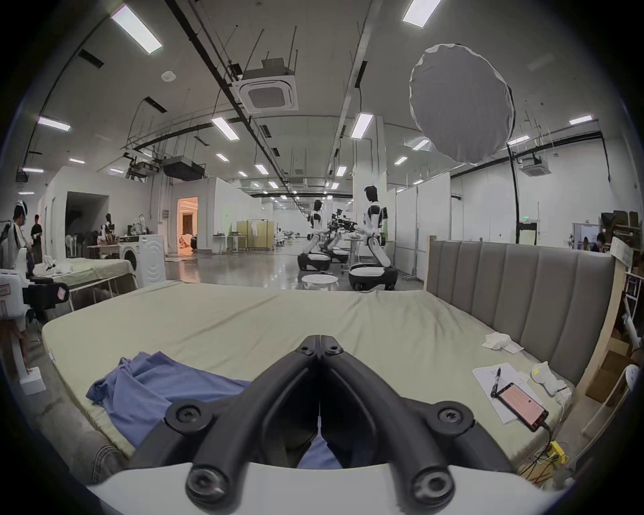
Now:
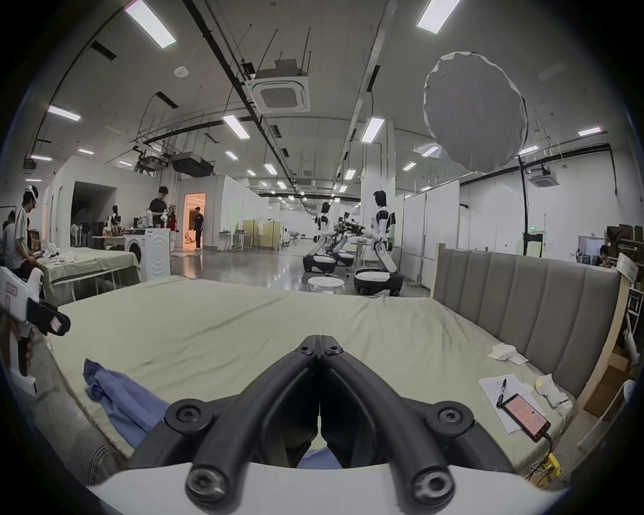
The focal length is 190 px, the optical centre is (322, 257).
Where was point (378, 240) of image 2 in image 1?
[371, 236]
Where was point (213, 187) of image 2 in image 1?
[205, 191]
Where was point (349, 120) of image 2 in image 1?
[338, 117]
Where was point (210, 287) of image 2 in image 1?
[205, 289]
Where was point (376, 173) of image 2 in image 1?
[367, 169]
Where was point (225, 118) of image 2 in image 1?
[214, 120]
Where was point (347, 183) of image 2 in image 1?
[339, 180]
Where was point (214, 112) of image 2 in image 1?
[202, 115]
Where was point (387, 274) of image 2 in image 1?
[382, 268]
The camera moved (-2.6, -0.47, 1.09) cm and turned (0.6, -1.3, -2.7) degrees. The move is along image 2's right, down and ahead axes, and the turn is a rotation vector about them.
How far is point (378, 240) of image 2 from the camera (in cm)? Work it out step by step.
Same point in image 1: (371, 236)
Lens distortion: small
Corrected for the turn = (371, 236) rotated by (-0.6, 1.3, 2.7) degrees = (376, 240)
Disparity in x = 376 - 378 = -2 px, too small to triangulate
Depth by eye ~ 252.6 cm
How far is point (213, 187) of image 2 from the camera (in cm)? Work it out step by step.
Same point in image 1: (205, 191)
Lens distortion: too large to triangulate
Depth by eye ~ 639.7 cm
